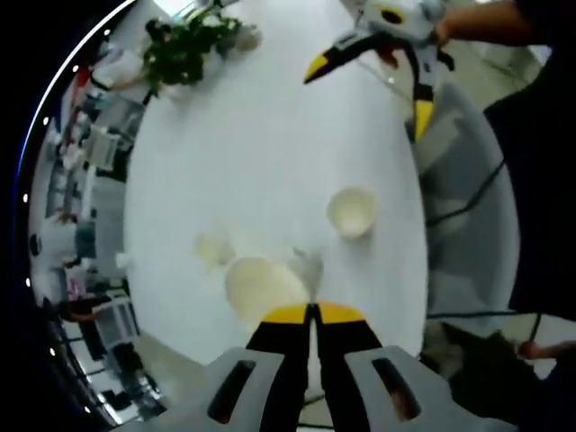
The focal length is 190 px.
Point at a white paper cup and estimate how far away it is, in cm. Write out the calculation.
Position in the image: (353, 209)
Opposite edges: (352, 186), (352, 238)
Apparent span = 238 - 186 = 52 px
True span: about 7.8 cm
Depth = focal length * true span / apparent span = 190 * 7.8 / 52 = 28.5 cm
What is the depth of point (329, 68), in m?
0.197
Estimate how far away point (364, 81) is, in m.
0.381
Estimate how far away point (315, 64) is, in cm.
19.1
